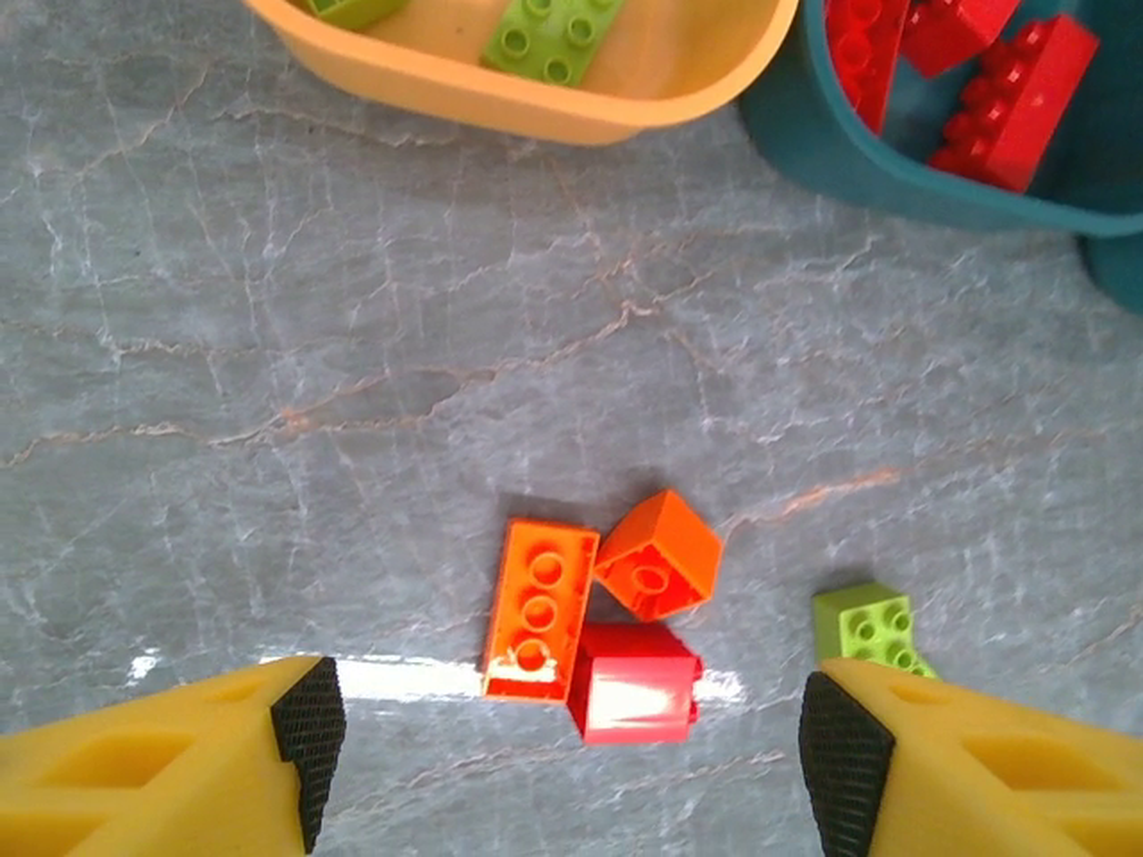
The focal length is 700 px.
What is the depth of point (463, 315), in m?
0.246
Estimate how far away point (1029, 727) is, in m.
0.070
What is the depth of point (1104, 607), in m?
0.326
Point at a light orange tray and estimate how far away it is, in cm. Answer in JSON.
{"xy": [675, 58], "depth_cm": 24.3}
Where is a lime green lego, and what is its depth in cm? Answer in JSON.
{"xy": [545, 40], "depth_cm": 23.0}
